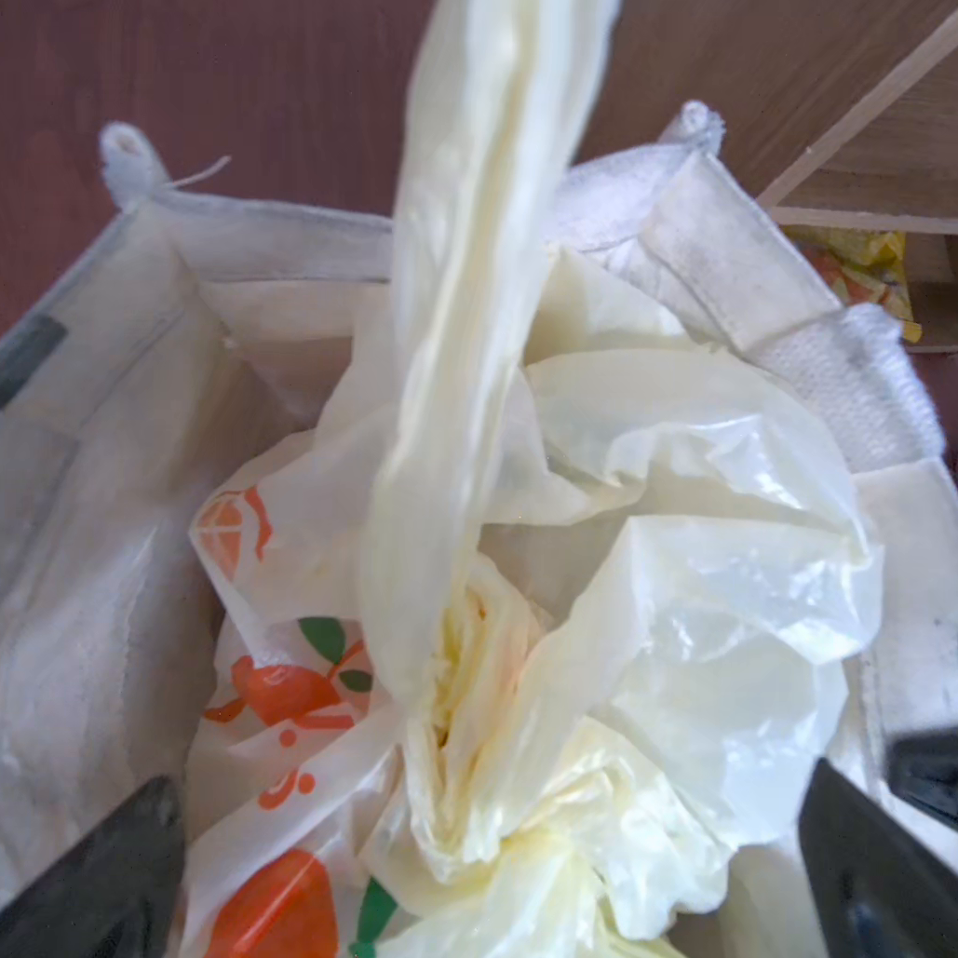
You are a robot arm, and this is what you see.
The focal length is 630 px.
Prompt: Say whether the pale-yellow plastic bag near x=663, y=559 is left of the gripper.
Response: no

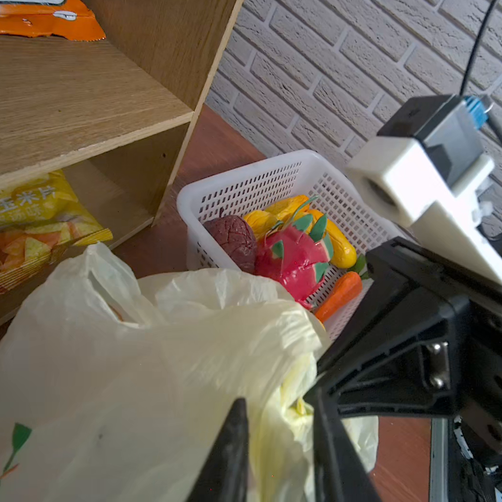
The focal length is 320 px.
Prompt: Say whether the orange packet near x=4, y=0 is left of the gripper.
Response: yes

